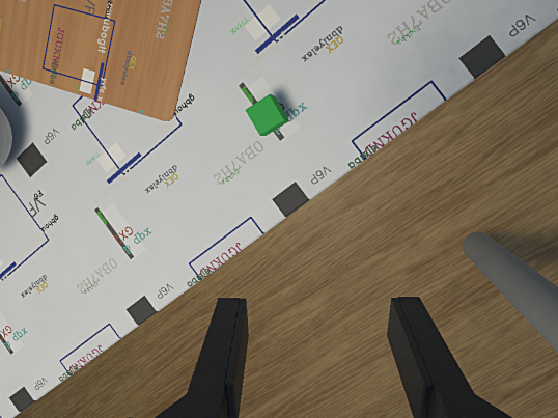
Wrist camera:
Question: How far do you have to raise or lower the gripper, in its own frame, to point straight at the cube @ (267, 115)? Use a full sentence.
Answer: In the end effector frame, the vertical misalignment between the approach axis and the cube @ (267, 115) is 22 mm up.

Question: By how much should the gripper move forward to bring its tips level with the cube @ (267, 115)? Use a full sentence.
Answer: In the gripper's forward direction, the gap from the tips to the cube @ (267, 115) measures 225 mm.

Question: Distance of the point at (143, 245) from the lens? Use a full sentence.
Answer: Relative to the camera, the point at (143, 245) sits at a depth of 400 mm.

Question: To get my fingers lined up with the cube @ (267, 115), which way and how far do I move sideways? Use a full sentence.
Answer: Measured sideways from the fingers, the position of the cube @ (267, 115) is 29 mm left.

